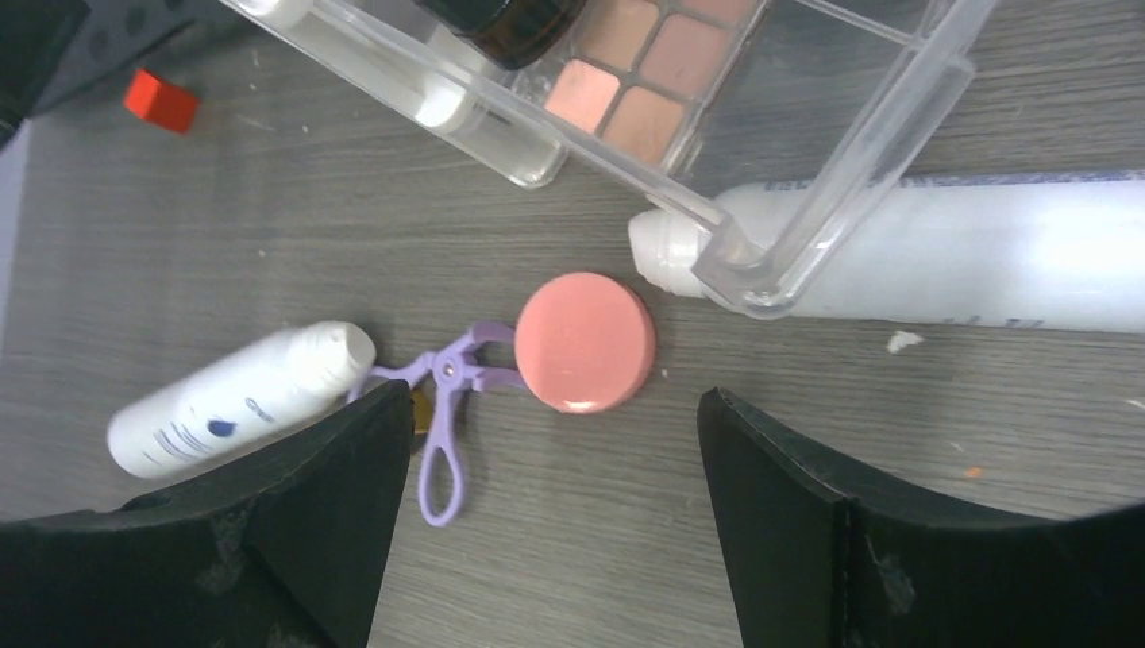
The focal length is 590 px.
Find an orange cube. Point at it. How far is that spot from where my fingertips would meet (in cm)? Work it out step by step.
Where the fingertips would meet: at (553, 402), depth ≈ 14.9 cm
Orange cube: at (157, 100), depth ≈ 33.8 cm
Forward = object depth − fingertip depth = 33.8 − 14.9 = 18.9 cm
Right of the fingertips ≈ -23.6 cm
Down from the fingertips ≈ -15.3 cm
Total distance = √(forward² + right² + down²) = √(18.9² + (-23.6)² + (-15.3)²) = 33.9 cm
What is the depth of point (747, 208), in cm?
18.2
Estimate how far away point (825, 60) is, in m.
0.213
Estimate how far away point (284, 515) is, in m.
0.082
